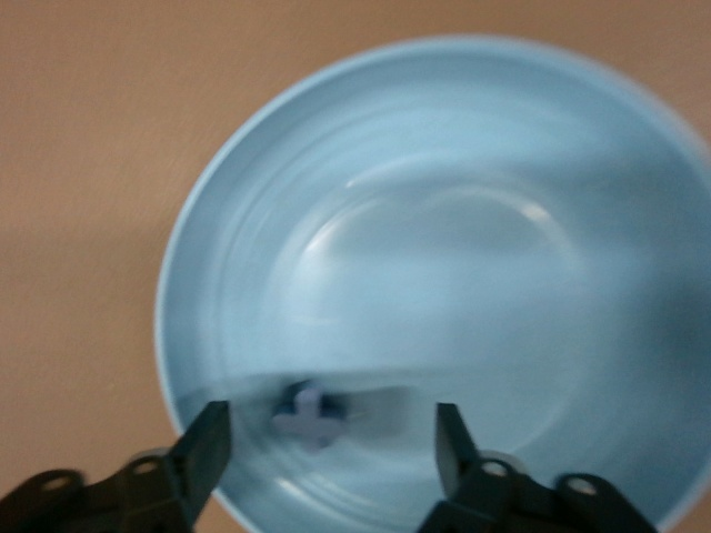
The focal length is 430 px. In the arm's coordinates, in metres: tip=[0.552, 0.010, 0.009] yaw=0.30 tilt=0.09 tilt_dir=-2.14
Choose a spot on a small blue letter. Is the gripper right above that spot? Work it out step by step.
Small blue letter: pixel (311, 409)
Spot straight below the gripper: (333, 427)
Offset right in the image: about -0.008 m
Offset up in the image: about 0.008 m
Image right, in the arm's axes = (cos(yaw), sin(yaw)) = (cos(0.30), sin(0.30)) = (0.955, 0.296)
Image up, in the arm's axes = (-sin(yaw), cos(yaw)) = (-0.296, 0.955)
Move = offset right * image right + offset up * image up = -0.008 * (0.955, 0.296) + 0.008 * (-0.296, 0.955) = (-0.010, 0.005) m
New position = tip + move = (0.552, 0.010) + (-0.010, 0.005) = (0.542, 0.015) m
Length of the move = sqrt((-0.010)^2 + 0.005^2) = 0.011 m
Lined up (within 0.02 m)? 0.011 < 0.02, so yes
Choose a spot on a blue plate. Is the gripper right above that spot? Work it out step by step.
Blue plate: pixel (446, 200)
Spot straight below the gripper: (333, 427)
Offset right in the image: about 0.043 m
Offset up in the image: about 0.088 m
Image right, in the arm's axes = (cos(yaw), sin(yaw)) = (cos(0.30), sin(0.30)) = (0.955, 0.296)
Image up, in the arm's axes = (-sin(yaw), cos(yaw)) = (-0.296, 0.955)
Move = offset right * image right + offset up * image up = 0.043 * (0.955, 0.296) + 0.088 * (-0.296, 0.955) = (0.015, 0.097) m
New position = tip + move = (0.552, 0.010) + (0.015, 0.097) = (0.567, 0.107) m
Length of the move = sqrt(0.015^2 + 0.097^2) = 0.098 m
Lined up (within 0.02 m)? 0.098 >= 0.02, so no
